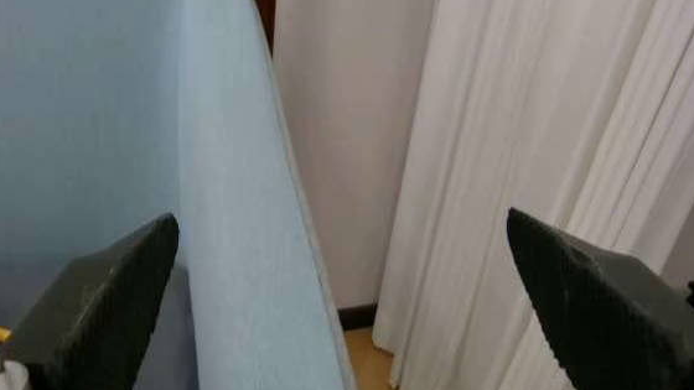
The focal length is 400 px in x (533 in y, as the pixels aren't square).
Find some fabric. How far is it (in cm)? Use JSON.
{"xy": [562, 103], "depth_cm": 60.9}
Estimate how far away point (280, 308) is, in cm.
30.6
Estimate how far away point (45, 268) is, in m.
0.611
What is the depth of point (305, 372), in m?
0.283
